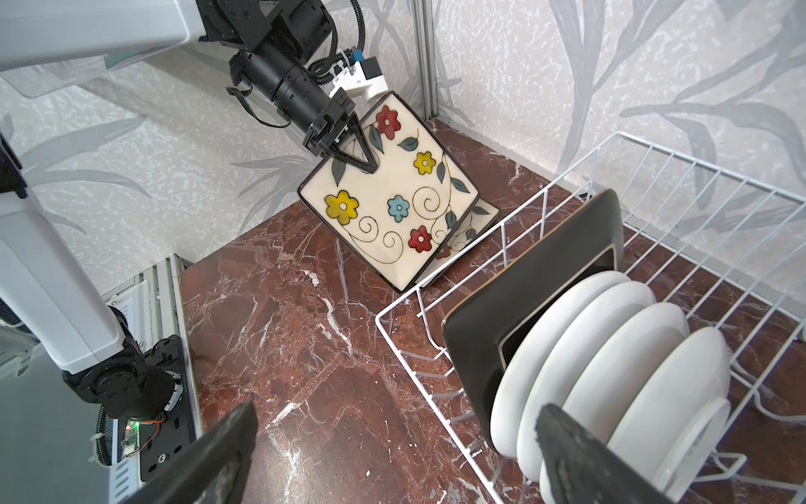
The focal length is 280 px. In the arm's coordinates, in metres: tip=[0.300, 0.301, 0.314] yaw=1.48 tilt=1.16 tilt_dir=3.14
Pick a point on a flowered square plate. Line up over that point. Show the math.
Flowered square plate: pixel (396, 211)
Where the gripper would land: (440, 474)
Error right in the picture ≈ -0.030 m
Error up in the picture ≈ 0.309 m
Picture right, in the arm's axes = (cos(yaw), sin(yaw)) = (cos(1.48), sin(1.48)) = (0.091, 0.996)
Picture up, in the arm's axes = (-sin(yaw), cos(yaw)) = (-0.996, 0.091)
Move = error right · picture right + error up · picture up = -0.030 · (0.091, 0.996) + 0.309 · (-0.996, 0.091) = (-0.310, -0.002) m
New position = tip + move = (0.300, 0.301) + (-0.310, -0.002) = (-0.010, 0.299) m
Distance to move = √((-0.310)² + (-0.002)²) = 0.310 m
Lined up before the move (within 0.02 m)? 0.310 ≥ 0.02, so no
